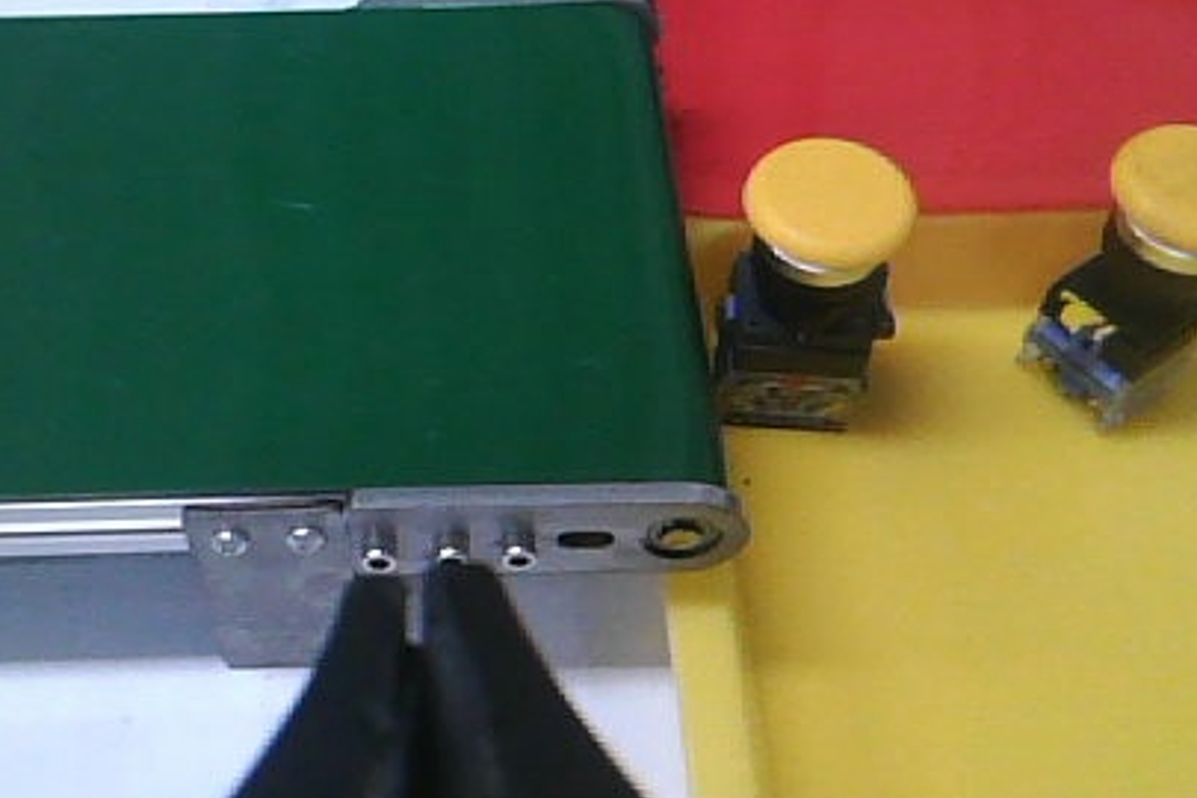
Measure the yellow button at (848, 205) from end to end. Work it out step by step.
True span ≈ 3.7 cm
Edge pixels: (743, 205), (914, 205)
Span in pixels = 914 − 743 = 171 px
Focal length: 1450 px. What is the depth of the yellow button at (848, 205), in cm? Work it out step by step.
Depth = focal length × true span ÷ span in pixels = 1450 × 3.7 ÷ 171 = 31.4 cm
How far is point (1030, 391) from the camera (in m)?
0.39
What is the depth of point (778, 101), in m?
0.46
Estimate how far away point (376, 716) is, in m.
0.09
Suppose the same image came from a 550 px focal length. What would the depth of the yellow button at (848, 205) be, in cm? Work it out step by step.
Depth = focal length × true span ÷ span in pixels = 550 × 3.7 ÷ 171 = 11.9 cm
